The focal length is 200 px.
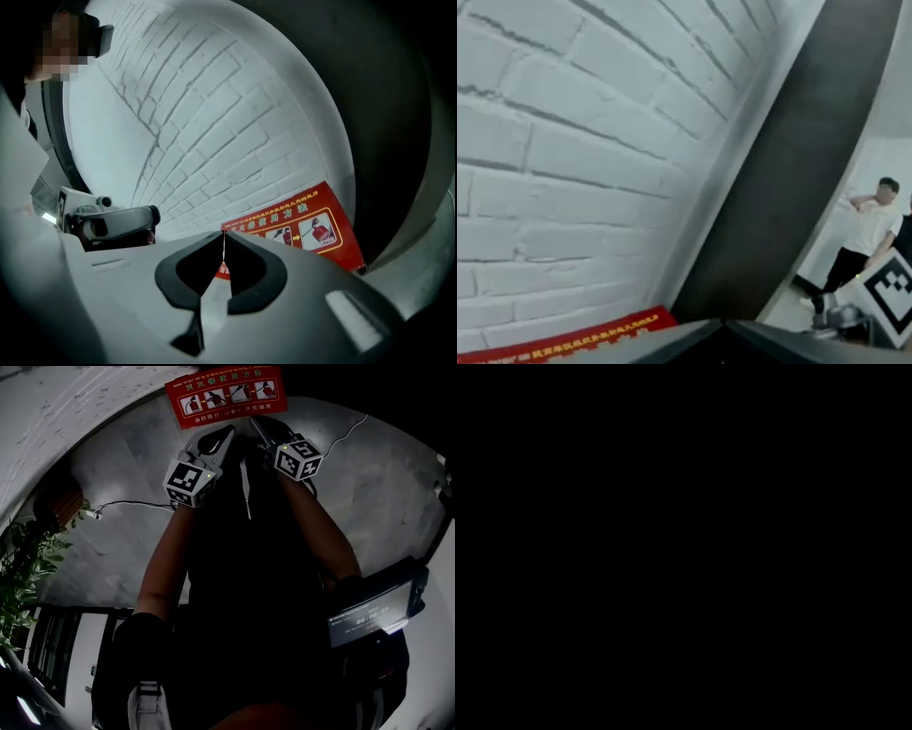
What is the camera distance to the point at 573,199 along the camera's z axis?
0.26 meters

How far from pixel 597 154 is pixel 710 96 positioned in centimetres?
21.1

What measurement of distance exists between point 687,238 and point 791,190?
0.25 metres

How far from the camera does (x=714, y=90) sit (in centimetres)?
35.1

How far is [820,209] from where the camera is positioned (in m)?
0.32

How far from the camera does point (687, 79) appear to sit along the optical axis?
30.7 cm

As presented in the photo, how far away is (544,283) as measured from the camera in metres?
0.26

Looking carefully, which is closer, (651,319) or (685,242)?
(651,319)

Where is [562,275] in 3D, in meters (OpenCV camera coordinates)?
(-0.199, 0.138, 0.275)

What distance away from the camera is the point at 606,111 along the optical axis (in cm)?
24.9

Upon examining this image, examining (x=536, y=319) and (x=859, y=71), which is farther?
(x=859, y=71)

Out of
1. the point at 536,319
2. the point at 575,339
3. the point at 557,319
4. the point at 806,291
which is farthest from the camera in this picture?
the point at 806,291

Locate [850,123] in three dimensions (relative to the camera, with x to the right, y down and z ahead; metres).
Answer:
(0.312, -0.128, 0.315)

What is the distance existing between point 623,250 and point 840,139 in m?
0.46

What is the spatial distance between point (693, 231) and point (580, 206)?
0.25m

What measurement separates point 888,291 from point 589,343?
35.7cm

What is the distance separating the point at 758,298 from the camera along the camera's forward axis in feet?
1.13

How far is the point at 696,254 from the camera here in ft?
1.51

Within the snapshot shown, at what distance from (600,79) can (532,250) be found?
0.763 feet

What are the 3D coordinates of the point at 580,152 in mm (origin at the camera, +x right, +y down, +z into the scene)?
(-129, -39, 245)

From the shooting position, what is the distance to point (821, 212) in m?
0.31

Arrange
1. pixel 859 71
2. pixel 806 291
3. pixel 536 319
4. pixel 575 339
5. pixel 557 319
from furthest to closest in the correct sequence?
pixel 806 291
pixel 859 71
pixel 557 319
pixel 536 319
pixel 575 339

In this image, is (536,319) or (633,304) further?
(633,304)
